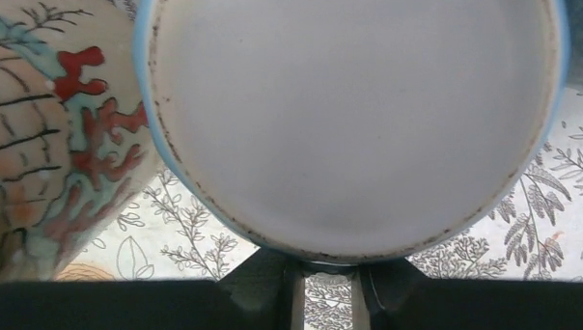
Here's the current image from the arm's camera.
### Which is the closer of the two, the spot at <98, 106> or the spot at <288, 278>?
the spot at <288, 278>

### What's the length of the vector from the spot at <288, 278> to the spot at <355, 275>? (in millimeters)
17 mm

### Estimate how far the spot at <6, 238> lies from the spot at <449, 77> in the physical scene. (in millimeters)
90 mm

### Which is closer: the spot at <555, 257>, the spot at <449, 77>?
the spot at <449, 77>

### Quick one: the spot at <355, 275> or the spot at <491, 73>, which is farther out from the camera?
the spot at <355, 275>

### If I'm looking through this camera, how far away is the spot at <6, 238>? (in millimeters)
87 mm

